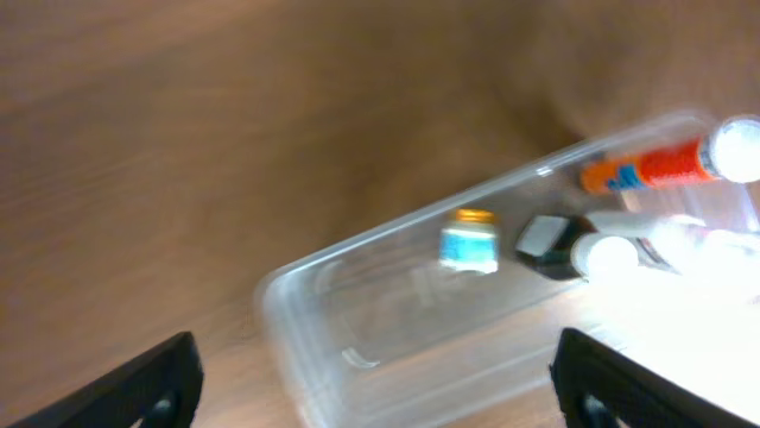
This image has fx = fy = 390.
Query: Measure the width of the white cap at <602, 253> from the image. Give it in cm.
Result: ~2 cm
Query: Where along the depth axis is the white cap at <602, 253>, counting from the camera? Give it in cm.
Result: ~22 cm
